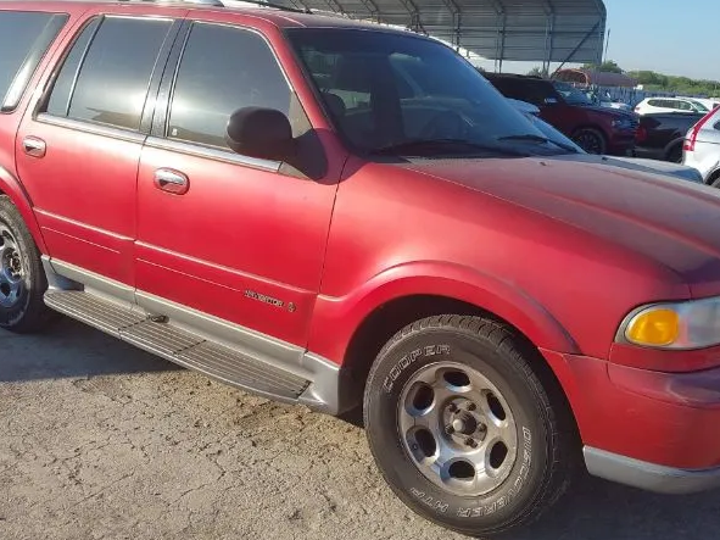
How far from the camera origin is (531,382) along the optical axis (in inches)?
107

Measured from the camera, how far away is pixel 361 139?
338 cm

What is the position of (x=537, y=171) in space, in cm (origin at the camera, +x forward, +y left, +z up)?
(334, -75, 42)

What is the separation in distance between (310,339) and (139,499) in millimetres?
902

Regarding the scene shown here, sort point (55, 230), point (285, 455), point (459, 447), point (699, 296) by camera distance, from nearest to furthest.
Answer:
point (699, 296) → point (459, 447) → point (285, 455) → point (55, 230)

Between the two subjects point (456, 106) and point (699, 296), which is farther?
point (456, 106)

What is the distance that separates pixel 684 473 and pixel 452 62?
2.58 meters

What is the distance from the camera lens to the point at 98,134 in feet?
13.6

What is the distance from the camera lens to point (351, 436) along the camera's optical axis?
3784 mm

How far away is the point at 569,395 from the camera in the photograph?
2.68 m

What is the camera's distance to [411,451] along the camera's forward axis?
3.12 meters

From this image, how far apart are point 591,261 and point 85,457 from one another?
2.28m

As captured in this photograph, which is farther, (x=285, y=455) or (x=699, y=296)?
(x=285, y=455)

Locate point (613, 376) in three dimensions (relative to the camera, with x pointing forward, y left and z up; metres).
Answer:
(2.59, -0.82, -0.34)

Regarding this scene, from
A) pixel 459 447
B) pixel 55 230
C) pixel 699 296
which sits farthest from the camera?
pixel 55 230

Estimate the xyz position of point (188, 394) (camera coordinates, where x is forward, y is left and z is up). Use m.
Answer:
(4.18, 0.88, -0.64)

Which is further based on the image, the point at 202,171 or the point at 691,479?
the point at 202,171

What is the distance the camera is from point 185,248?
3734 mm

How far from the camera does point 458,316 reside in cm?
292

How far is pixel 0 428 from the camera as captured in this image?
12.3ft

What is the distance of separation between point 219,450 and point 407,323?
1064 mm

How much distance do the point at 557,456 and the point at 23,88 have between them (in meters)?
3.62

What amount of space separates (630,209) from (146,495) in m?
2.18
